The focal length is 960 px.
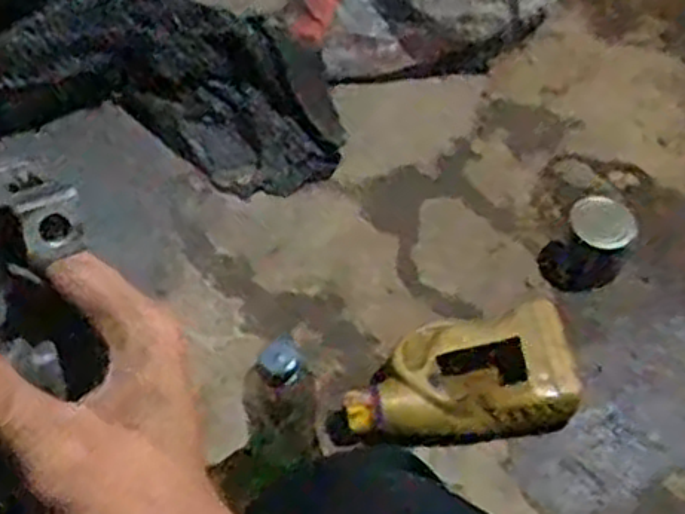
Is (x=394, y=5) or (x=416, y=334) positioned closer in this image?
(x=416, y=334)

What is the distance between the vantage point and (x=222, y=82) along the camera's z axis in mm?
1150

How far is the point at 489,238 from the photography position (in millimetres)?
1085

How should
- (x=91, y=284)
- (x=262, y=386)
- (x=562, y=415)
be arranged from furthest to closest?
(x=562, y=415) > (x=262, y=386) > (x=91, y=284)

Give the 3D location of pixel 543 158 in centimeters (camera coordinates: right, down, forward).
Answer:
(25.2, -12.4, 120.6)

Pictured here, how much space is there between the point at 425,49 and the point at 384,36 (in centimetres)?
5.5

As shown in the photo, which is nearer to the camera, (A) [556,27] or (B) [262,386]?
(B) [262,386]

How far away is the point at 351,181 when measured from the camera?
3.740ft

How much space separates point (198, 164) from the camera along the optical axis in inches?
46.14

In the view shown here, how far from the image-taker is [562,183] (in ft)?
3.72

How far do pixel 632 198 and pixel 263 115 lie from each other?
451 mm

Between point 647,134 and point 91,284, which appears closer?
point 91,284

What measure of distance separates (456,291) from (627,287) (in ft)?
0.58

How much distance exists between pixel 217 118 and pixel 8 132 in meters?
0.25

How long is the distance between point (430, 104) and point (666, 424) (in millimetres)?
474

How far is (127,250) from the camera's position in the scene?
1077 mm

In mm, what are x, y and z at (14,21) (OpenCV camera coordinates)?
(-376, -270, 1092)

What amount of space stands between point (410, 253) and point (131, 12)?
43.8 centimetres

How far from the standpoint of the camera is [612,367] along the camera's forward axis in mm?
961

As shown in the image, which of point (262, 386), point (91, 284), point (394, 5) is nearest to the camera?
point (91, 284)

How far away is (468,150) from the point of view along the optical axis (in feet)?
3.85

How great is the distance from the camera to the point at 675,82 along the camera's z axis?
125.1cm

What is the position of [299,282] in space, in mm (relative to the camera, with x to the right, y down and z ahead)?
(-48, 29, 1064)
